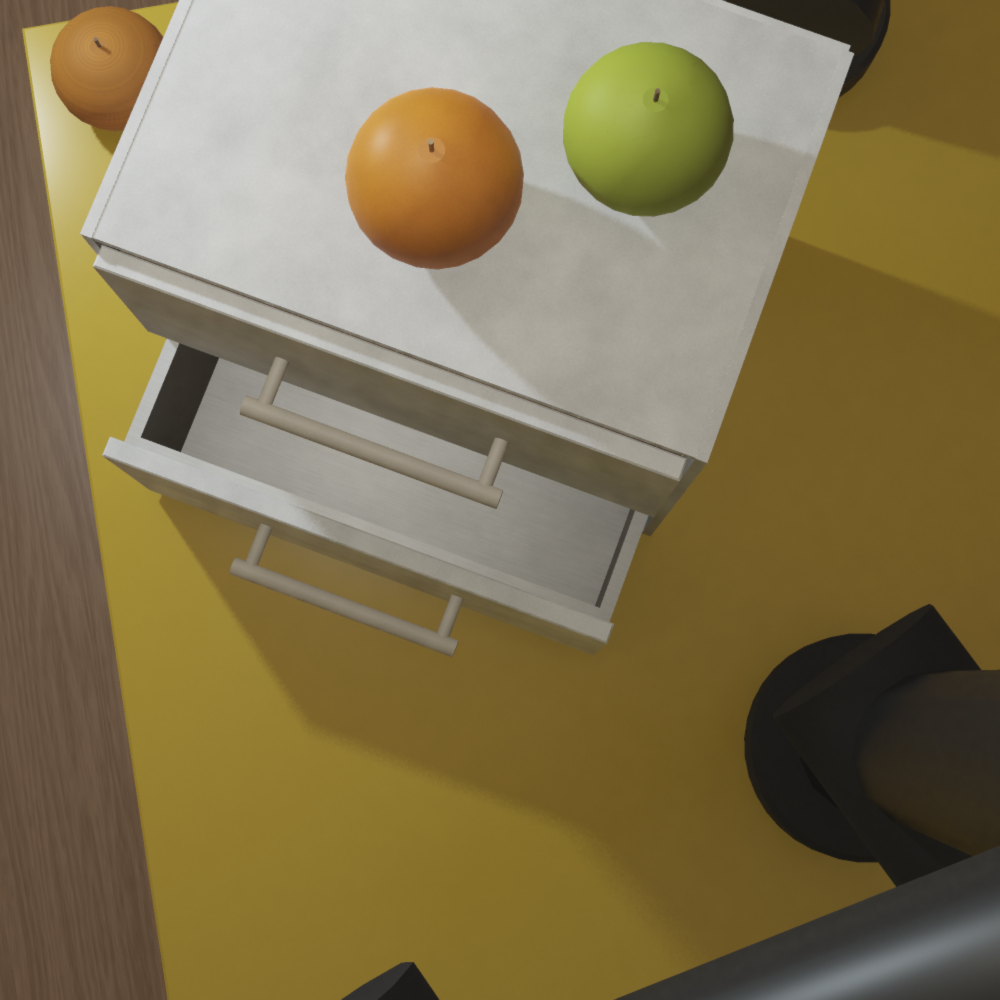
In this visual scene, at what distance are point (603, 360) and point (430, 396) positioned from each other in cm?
9.0

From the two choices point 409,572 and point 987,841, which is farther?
point 409,572

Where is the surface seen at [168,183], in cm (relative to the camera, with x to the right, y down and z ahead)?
(-16.4, -15.7, 80.3)

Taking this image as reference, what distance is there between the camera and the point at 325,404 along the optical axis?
42.14 inches

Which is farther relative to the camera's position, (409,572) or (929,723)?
(409,572)

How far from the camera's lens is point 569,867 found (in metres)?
1.036

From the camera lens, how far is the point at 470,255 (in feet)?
2.477

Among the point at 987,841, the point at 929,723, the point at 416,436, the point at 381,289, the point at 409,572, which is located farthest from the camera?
the point at 416,436

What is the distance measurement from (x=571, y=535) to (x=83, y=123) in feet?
1.432

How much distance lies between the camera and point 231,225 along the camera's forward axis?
2.624 feet

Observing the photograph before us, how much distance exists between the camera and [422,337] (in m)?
0.792

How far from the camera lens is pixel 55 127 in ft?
3.632

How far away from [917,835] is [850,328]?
37.9cm

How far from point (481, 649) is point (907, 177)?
432 mm

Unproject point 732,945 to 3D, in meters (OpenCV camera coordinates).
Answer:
(0.148, 0.283, 1.029)

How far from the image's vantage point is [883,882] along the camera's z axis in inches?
40.76

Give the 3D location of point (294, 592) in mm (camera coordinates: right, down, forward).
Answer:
(-125, 56, 983)

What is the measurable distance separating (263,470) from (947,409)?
0.455m

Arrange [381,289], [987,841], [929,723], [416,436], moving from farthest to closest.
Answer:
[416,436] → [381,289] → [929,723] → [987,841]

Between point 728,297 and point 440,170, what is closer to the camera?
point 440,170

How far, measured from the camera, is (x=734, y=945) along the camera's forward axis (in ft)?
3.377

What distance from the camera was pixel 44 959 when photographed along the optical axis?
1653 millimetres

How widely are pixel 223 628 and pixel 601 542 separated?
0.829ft
